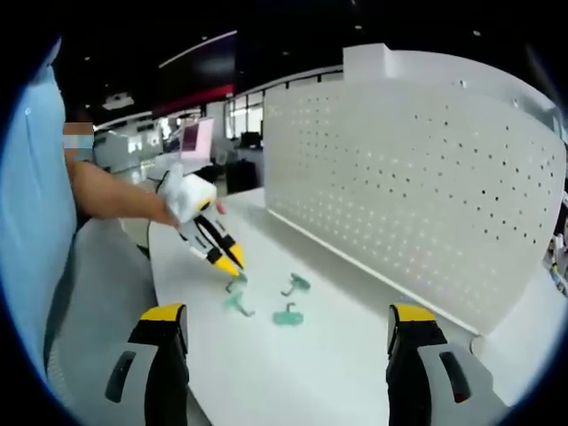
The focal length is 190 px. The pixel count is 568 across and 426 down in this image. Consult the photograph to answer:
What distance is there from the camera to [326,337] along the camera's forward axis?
23.3cm

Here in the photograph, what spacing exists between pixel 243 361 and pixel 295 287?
0.168 meters

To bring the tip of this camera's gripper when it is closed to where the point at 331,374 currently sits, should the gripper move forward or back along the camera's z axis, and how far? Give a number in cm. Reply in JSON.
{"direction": "forward", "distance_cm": 4.9}

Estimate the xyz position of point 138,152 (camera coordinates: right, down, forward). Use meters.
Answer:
(-4.095, -1.859, 3.734)

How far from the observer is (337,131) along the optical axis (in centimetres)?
32.7

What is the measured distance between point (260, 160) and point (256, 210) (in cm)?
202.7

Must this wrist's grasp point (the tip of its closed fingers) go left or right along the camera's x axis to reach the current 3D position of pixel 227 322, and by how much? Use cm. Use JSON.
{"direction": "left", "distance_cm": 10.5}

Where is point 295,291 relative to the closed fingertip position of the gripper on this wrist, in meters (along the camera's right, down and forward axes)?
(0.002, 0.074, 0.192)

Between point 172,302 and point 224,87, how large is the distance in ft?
2.531

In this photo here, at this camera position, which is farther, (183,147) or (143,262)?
(183,147)

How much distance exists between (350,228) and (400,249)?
4.60 inches

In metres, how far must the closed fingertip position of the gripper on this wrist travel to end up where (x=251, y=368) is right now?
0.163

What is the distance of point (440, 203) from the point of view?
0.699 ft

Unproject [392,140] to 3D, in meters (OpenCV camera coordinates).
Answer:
(0.169, -0.127, 0.249)

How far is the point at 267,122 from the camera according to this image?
491 mm

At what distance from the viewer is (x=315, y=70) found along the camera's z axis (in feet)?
9.622

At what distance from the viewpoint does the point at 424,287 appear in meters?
0.260

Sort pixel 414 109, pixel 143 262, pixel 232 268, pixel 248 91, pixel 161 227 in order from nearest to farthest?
pixel 414 109 < pixel 232 268 < pixel 143 262 < pixel 161 227 < pixel 248 91

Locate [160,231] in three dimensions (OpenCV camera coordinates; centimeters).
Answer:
(-39.5, 3.6, 48.7)

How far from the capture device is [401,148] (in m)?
0.241

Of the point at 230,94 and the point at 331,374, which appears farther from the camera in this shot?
the point at 230,94

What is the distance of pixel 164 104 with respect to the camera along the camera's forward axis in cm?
69.4

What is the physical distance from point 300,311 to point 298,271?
0.331ft

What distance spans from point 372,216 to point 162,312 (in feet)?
1.111

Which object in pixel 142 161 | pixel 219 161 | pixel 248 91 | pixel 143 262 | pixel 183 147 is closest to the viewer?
pixel 143 262

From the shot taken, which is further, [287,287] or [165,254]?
[165,254]

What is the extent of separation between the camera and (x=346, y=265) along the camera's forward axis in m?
0.380
